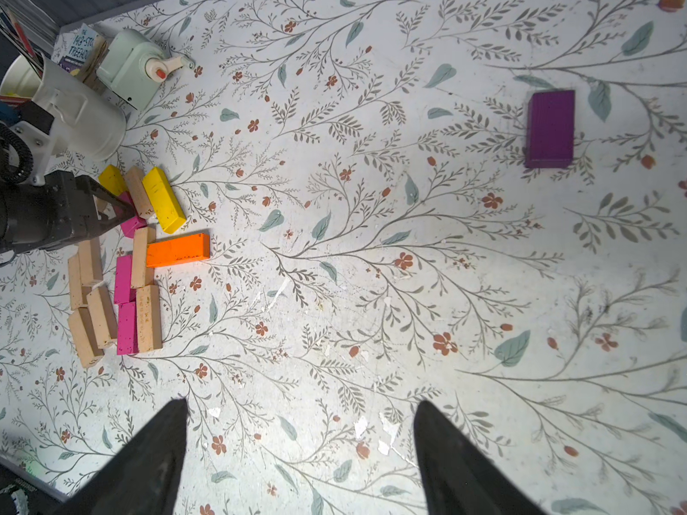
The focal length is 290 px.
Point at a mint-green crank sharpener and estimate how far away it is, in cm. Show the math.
Location: (135, 67)
Edges: (122, 98), (158, 47)
Size in pixels = √((158 - 122)² + (98 - 47)²) = 62 px
Physical size ≈ 8.6 cm
Depth = focal length × physical size / size in pixels = 290 × 8.6 / 62 = 40.2 cm
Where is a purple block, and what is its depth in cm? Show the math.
Location: (551, 120)
Edges: (548, 167), (551, 91)
Size in pixels = √((551 - 548)² + (167 - 91)²) = 76 px
Physical size ≈ 6.3 cm
Depth = focal length × physical size / size in pixels = 290 × 6.3 / 76 = 24.0 cm
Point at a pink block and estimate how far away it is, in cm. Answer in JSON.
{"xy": [127, 317], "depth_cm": 37.1}
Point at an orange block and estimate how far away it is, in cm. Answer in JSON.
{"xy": [184, 249], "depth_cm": 35.9}
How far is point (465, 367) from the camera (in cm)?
24.5
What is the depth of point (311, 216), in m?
0.321
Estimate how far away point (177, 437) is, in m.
0.090
